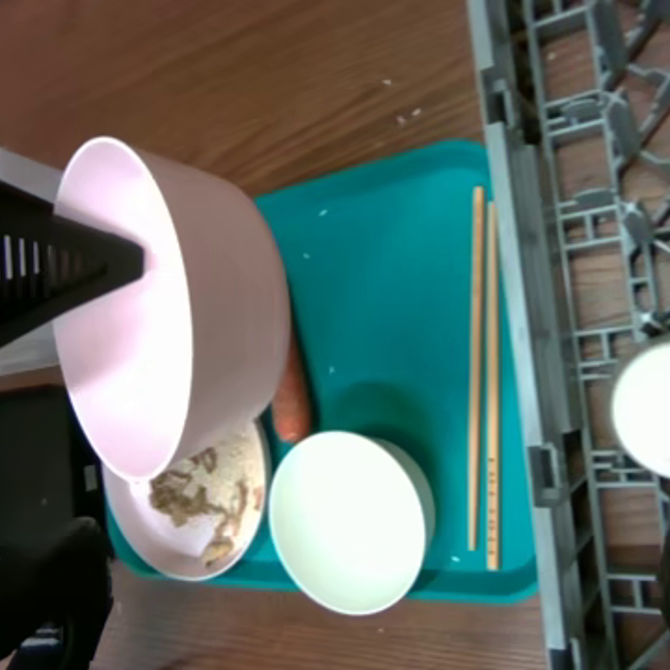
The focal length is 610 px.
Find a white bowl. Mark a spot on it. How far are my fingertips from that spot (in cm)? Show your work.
Where the fingertips would meet: pixel (384, 553), depth ≈ 9.5 cm
White bowl: pixel (350, 494), depth ≈ 40.4 cm
Forward = object depth - fingertip depth = 40.4 - 9.5 = 30.9 cm
Right of the fingertips ≈ -2.3 cm
Down from the fingertips ≈ 7.4 cm
Total distance = √(forward² + right² + down²) = √(30.9² + (-2.3)² + 7.4²) = 31.9 cm
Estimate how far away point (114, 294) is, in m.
0.252
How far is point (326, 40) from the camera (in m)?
0.472
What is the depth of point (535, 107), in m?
0.376
